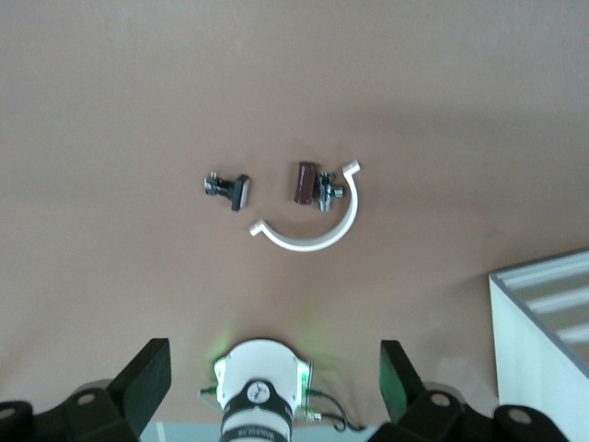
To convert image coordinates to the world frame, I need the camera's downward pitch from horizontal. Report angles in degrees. 65
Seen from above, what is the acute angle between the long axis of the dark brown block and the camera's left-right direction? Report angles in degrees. 83
